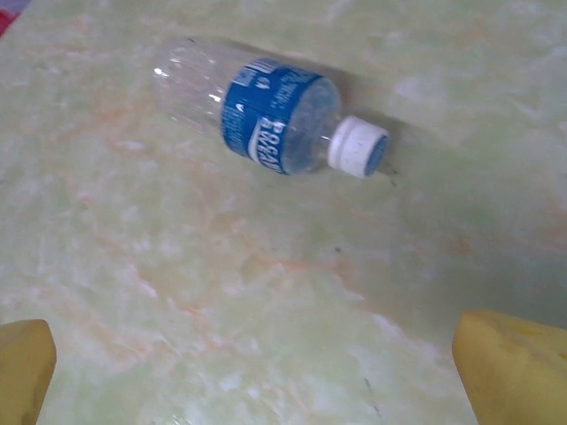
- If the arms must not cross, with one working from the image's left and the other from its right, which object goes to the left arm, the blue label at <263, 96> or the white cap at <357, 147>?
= the blue label
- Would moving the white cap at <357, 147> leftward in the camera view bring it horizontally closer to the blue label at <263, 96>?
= yes
